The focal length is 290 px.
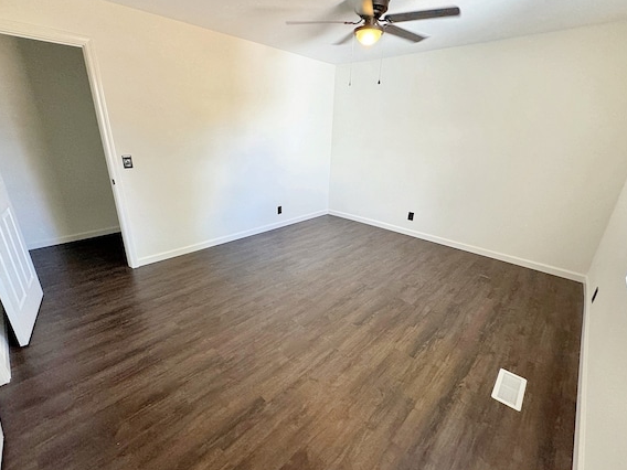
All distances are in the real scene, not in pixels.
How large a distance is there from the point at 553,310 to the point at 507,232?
1.17 metres

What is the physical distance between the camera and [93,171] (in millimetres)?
3776

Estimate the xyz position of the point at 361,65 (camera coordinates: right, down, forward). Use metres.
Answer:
(0.70, -2.48, 4.27)

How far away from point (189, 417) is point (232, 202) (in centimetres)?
273

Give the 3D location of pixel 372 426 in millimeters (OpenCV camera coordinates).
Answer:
(318, 1039, 1580)

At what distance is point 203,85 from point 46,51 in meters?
1.81

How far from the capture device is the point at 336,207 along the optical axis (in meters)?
5.24

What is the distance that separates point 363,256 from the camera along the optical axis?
3.68 m

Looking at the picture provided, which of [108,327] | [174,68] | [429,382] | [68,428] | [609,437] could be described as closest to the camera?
[609,437]

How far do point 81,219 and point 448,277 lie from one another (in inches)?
183

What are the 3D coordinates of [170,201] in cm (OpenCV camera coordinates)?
(-162, -38, 326)

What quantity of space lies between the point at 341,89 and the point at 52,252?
4.52 metres

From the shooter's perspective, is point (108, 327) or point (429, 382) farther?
point (108, 327)

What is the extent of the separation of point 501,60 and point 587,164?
141 cm

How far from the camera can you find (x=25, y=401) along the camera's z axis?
1.61m

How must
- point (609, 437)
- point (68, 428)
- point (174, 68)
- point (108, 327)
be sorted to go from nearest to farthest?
point (609, 437)
point (68, 428)
point (108, 327)
point (174, 68)

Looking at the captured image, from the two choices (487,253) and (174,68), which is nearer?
(174,68)

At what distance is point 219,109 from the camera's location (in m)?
3.37

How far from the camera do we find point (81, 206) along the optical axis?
377 cm

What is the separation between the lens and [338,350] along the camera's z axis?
211 cm

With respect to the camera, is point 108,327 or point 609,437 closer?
point 609,437

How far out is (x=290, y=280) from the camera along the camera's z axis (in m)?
3.03

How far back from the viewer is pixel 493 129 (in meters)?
3.40
